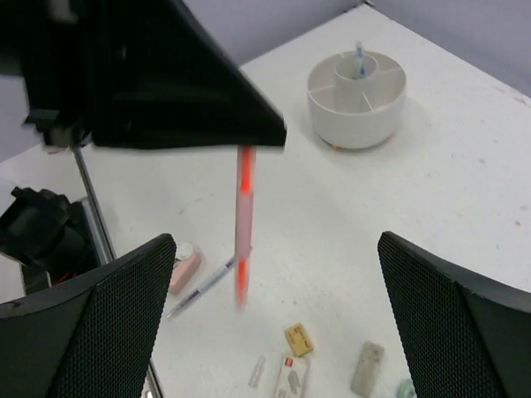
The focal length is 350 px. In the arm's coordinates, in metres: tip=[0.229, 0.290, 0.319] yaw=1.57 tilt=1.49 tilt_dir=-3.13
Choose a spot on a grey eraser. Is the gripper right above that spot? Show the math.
Grey eraser: pixel (363, 380)
Going straight down, the gripper lands at: (322, 360)
Gap right in the image ≈ 0.044 m
Gap up in the image ≈ -0.023 m
Image right, in the arm's axes = (cos(yaw), sin(yaw)) = (cos(1.57), sin(1.57)) = (0.001, 1.000)
Image up, in the arm's axes = (-sin(yaw), cos(yaw)) = (-1.000, 0.001)
Move = gap right × image right + gap up × image up = 0.044 × (0.001, 1.000) + (-0.023) × (-1.000, 0.001) = (0.023, 0.044) m
Goal = tip + move = (0.229, 0.290) + (0.023, 0.044) = (0.252, 0.334) m
Distance to move = √(0.023² + 0.044²) = 0.050 m
Lined up (within 0.02 m)? 0.050 ≥ 0.02, so no
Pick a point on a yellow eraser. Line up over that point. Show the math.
Yellow eraser: pixel (296, 336)
Going straight down, the gripper lands at: (322, 360)
Gap right in the image ≈ -0.028 m
Gap up in the image ≈ 0.024 m
Image right, in the arm's axes = (cos(yaw), sin(yaw)) = (cos(1.57), sin(1.57)) = (0.001, 1.000)
Image up, in the arm's axes = (-sin(yaw), cos(yaw)) = (-1.000, 0.001)
Move = gap right × image right + gap up × image up = -0.028 × (0.001, 1.000) + 0.024 × (-1.000, 0.001) = (-0.024, -0.028) m
Goal = tip + move = (0.229, 0.290) + (-0.024, -0.028) = (0.205, 0.262) m
Distance to move = √((-0.024)² + (-0.028)²) = 0.037 m
Lined up before the move (within 0.02 m)? 0.037 ≥ 0.02, so no
